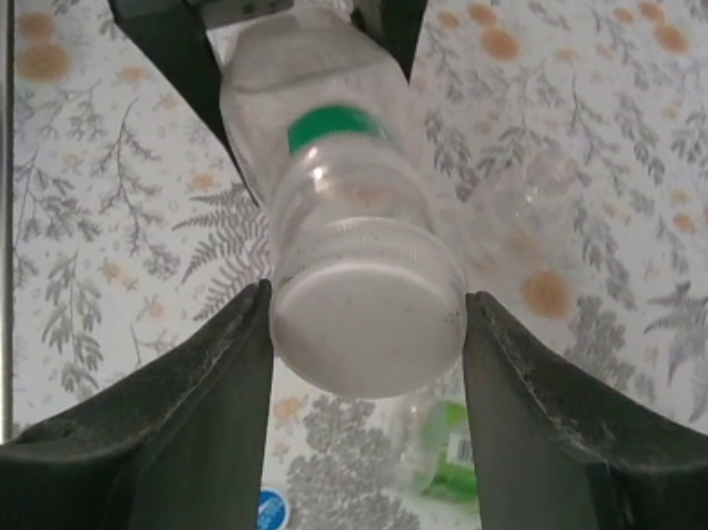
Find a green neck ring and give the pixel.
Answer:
(328,127)

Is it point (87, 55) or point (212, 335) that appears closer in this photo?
point (212, 335)

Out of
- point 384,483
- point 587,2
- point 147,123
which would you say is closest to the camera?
point 384,483

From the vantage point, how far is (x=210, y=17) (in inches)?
9.95

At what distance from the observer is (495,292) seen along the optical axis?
546mm

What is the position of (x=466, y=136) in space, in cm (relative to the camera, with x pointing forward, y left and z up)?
(61.0, -9.8, 11.2)

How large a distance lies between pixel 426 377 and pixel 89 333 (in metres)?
0.380

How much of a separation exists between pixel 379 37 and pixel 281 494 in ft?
0.967

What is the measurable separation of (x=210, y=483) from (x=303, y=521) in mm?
376

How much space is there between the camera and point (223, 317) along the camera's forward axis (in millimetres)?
128

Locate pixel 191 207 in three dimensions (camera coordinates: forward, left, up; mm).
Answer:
(530, 120, 43)

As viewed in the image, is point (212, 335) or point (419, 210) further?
point (419, 210)

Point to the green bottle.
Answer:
(448,444)

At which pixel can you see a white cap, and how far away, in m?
(366, 308), 0.134 m

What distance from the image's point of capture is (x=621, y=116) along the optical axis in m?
0.659

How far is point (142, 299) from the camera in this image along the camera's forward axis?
0.492m

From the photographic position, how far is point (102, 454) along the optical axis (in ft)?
0.212

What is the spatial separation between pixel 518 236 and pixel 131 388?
0.507m

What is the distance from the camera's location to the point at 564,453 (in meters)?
0.071

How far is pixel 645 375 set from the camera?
1.765 feet
